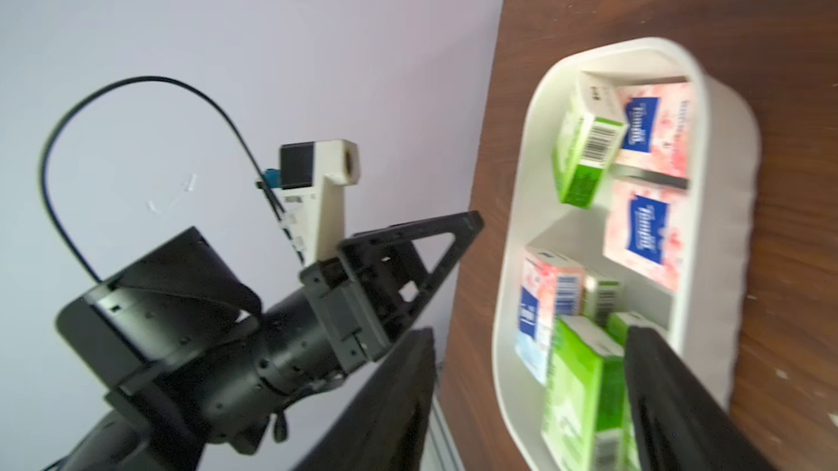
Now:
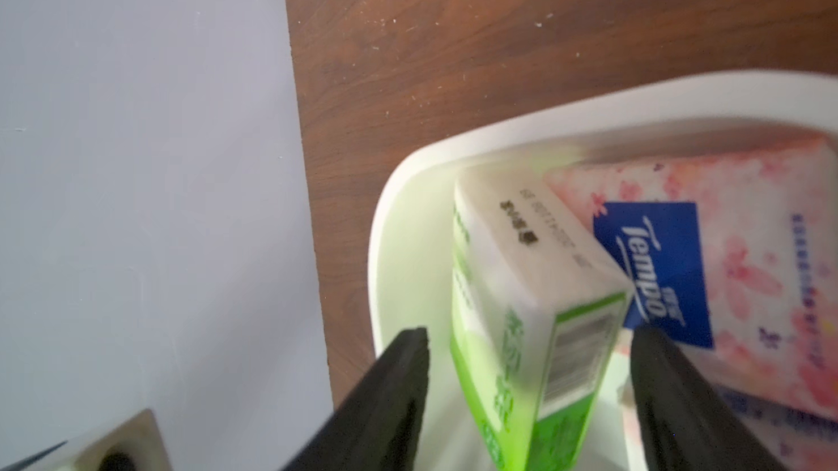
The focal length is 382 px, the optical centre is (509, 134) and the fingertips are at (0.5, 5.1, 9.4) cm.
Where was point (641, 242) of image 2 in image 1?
[639, 112]
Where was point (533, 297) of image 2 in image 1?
[590, 113]
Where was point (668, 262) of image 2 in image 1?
[645, 120]
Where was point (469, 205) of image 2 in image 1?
[576, 85]
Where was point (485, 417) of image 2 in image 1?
[559, 169]
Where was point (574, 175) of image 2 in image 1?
[625, 87]
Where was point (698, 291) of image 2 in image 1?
[650, 130]
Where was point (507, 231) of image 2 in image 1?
[589, 94]
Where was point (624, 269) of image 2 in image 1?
[629, 121]
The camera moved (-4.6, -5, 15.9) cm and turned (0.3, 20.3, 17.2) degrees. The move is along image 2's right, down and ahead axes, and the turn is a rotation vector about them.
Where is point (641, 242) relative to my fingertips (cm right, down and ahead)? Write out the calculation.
Match in image 1: (639, 112)
Lens distortion: small
With the camera's turn undone = (639, 112) rotated by (-0.3, -20.3, -17.2) degrees = (490, 99)
Shift in x = 490 − 641 = -151 px
Pixels from centre = 490 − 509 = -19 px
Depth = (focal length × move right − pixels from centre × move ahead) / shift = (382 × (-4.6) − (-19) × 15.9) / (-151) = (-1757.2 − (-302.1)) / (-151) = -1455.1 / (-151) = 9.6 cm
Right of the camera ≈ 3.3 cm
Down from the camera ≈ 2.5 cm
Offset = (right, down, depth) − fingertips = (3.3, 2.5, 9.6) − (0.5, 5.1, 9.4) = (2.8, -2.6, 0.2) cm
Would closing now pinch that exact spot? no
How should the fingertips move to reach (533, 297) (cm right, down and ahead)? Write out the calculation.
Match in image 1: (590, 113)
Lens distortion: small, but non-square pixels can throw off triangulation
Depth by eye ≈ 8.7 cm
Right of the camera ≈ 0.5 cm
Down from the camera ≈ 3.5 cm
Offset = (right, down, depth) − fingertips = (0.5, 3.5, 8.7) − (0.5, 5.1, 9.4) = (0.0, -1.6, -0.7) cm
Would closing now pinch that exact spot? maybe
